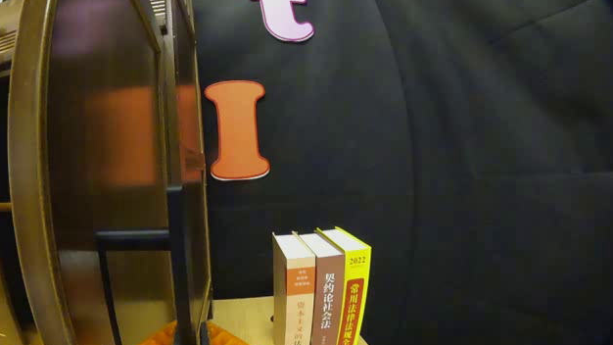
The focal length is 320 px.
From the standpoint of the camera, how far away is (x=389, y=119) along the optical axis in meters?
0.970

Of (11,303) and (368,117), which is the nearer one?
(11,303)

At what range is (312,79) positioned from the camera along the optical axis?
0.920m

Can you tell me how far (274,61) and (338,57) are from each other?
21.2 centimetres

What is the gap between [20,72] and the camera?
0.066 meters

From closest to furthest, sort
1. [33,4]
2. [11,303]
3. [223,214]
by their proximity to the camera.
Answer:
[33,4], [11,303], [223,214]

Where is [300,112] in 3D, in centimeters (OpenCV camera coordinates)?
(-1.2, -19.7, 90.4)

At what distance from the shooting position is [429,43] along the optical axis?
0.899 meters

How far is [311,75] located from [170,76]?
2.147 feet

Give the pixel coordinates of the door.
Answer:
(93, 141)

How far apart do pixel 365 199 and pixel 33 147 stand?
915 mm

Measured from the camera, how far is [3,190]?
304 mm

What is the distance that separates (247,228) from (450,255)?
24.83 inches

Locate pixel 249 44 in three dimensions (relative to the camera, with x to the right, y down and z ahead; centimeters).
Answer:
(-14.7, -44.3, 87.7)

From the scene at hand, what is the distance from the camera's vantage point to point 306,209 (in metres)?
0.895

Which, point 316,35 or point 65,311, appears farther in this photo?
point 316,35

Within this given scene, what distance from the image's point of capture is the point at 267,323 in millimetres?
672

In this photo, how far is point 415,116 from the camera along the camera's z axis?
0.978 meters
